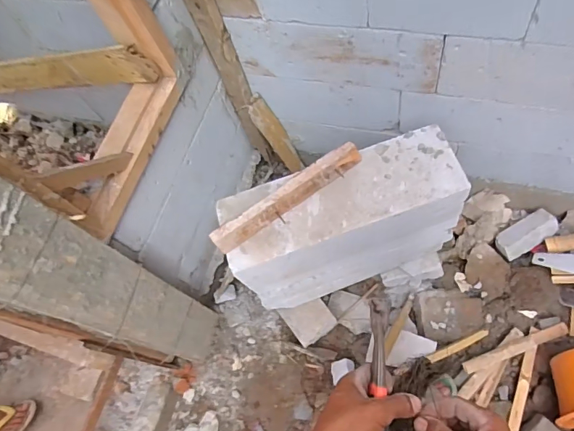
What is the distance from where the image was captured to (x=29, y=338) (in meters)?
1.15

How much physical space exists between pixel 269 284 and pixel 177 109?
515 millimetres

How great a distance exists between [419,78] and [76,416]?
1441mm

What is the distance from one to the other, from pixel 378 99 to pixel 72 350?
99.5 cm

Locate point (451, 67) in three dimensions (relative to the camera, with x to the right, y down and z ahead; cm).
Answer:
(40.4, -36.3, 100.6)

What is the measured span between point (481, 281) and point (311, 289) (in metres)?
0.59

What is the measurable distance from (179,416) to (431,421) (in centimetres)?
110.8

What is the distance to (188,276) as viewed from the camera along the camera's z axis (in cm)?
132.8

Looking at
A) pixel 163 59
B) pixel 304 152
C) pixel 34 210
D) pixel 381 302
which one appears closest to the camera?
pixel 381 302

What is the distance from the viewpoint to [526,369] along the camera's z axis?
4.000 feet

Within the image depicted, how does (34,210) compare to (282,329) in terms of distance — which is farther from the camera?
(282,329)

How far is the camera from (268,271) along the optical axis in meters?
1.07

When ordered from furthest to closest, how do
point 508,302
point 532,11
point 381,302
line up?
point 508,302 → point 532,11 → point 381,302

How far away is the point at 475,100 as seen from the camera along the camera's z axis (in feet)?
3.54

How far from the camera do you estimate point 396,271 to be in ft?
4.43

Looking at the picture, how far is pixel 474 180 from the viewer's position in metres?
1.39

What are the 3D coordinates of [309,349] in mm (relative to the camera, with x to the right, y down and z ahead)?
(74, 434, 1373)

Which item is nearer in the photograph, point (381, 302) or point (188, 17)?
point (381, 302)

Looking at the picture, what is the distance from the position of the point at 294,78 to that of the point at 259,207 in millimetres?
458

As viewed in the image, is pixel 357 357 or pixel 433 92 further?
pixel 357 357

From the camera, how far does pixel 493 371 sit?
1232 millimetres

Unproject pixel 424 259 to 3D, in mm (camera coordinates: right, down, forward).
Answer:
(452, 144, 1357)

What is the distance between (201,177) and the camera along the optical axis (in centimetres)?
127.5
